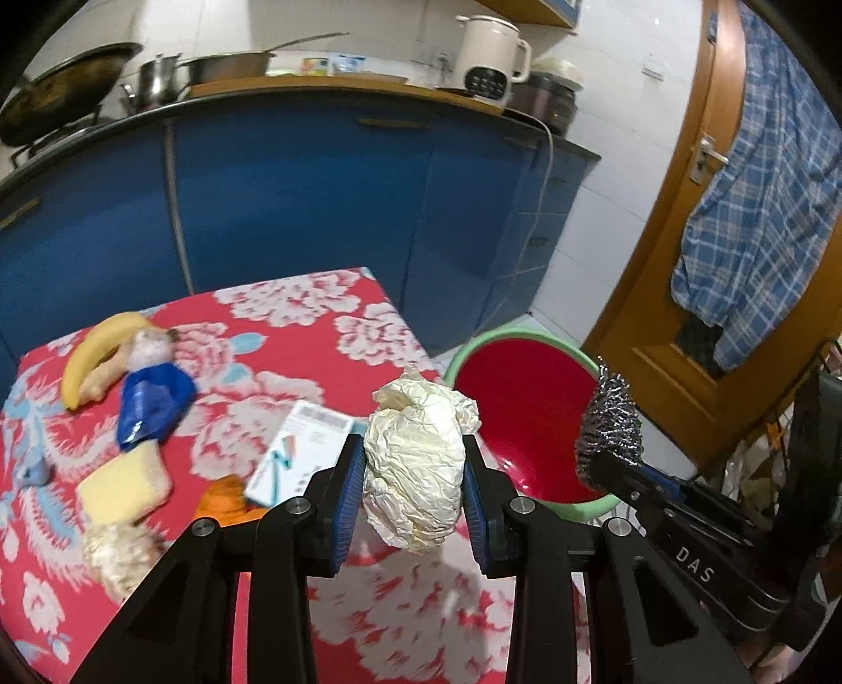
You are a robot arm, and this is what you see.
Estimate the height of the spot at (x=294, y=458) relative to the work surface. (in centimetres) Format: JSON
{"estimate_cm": 1.9}
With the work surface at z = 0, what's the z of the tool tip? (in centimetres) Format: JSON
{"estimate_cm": 10.8}
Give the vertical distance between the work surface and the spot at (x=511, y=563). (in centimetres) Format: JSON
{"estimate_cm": 14.8}
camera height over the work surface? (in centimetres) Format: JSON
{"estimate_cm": 22.3}
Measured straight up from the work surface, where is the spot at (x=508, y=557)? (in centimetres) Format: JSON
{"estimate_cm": 14.9}
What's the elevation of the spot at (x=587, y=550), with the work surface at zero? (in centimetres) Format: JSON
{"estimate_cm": 15.4}
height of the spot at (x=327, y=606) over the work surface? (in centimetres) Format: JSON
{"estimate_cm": 0.0}
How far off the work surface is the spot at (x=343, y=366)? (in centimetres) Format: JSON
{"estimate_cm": 0.0}
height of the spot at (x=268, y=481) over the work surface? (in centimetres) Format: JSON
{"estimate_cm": 2.0}
